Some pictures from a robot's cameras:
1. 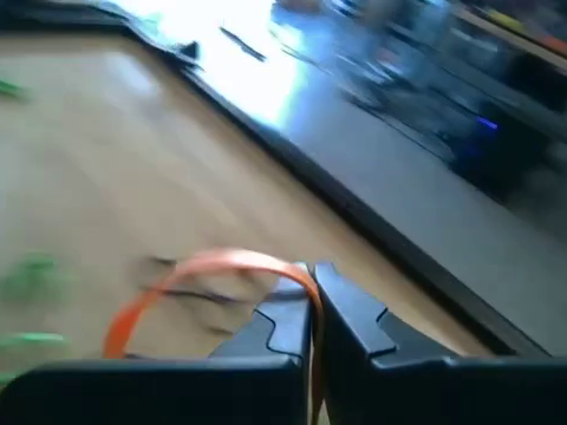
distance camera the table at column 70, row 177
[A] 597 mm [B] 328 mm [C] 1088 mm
[B]
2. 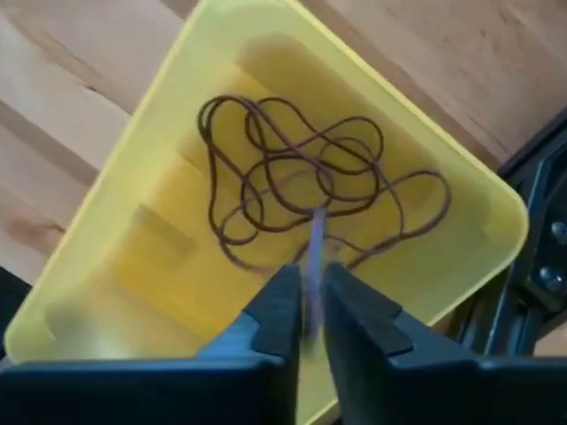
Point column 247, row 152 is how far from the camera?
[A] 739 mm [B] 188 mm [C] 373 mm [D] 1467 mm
[B]
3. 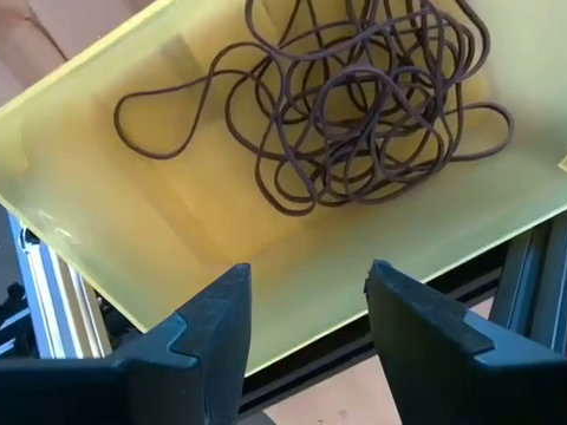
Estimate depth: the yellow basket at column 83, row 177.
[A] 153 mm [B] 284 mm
[A]
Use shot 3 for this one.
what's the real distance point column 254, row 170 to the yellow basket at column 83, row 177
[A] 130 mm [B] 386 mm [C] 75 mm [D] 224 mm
[C]
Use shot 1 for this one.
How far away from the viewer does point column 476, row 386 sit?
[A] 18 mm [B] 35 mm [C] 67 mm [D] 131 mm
[B]
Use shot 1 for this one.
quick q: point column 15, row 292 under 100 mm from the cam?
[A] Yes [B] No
[B]
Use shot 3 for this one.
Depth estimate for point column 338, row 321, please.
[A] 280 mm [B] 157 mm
[B]
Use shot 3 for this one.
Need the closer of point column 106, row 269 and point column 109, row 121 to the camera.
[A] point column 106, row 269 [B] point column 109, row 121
[A]
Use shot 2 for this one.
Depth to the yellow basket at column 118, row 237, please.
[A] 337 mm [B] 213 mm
[B]
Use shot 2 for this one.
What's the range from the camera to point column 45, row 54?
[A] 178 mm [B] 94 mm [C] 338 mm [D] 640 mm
[A]
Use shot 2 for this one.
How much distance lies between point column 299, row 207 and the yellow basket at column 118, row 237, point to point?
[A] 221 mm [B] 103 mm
[B]
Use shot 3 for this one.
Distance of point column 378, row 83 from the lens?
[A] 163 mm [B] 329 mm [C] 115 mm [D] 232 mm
[A]
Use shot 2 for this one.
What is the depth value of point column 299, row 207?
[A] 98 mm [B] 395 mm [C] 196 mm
[C]
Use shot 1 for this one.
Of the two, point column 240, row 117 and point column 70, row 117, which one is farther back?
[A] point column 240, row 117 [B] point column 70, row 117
[A]
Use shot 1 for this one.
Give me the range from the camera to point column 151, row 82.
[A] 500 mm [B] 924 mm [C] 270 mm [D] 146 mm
[A]
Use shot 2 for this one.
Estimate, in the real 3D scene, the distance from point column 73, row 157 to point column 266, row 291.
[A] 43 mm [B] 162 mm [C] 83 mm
[B]
